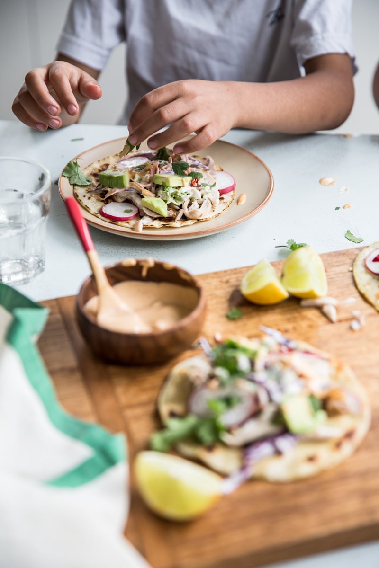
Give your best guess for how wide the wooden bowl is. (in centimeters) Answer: about 9.7 centimetres
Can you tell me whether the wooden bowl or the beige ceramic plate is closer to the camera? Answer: the wooden bowl
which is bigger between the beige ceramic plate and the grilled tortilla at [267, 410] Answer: the beige ceramic plate
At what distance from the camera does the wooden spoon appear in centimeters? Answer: about 68.6 centimetres
